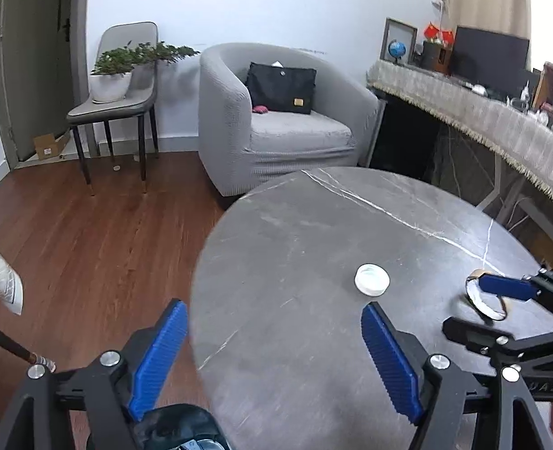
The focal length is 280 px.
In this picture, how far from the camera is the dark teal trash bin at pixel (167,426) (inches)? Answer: Around 15in
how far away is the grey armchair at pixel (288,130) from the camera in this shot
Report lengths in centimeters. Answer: Around 101cm
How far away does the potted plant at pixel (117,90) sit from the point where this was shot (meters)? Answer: Around 1.02m
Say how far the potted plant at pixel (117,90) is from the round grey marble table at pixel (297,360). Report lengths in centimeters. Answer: Around 134cm
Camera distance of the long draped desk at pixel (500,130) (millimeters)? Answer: Around 711mm
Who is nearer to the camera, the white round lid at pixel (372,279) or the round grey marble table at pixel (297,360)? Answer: The round grey marble table
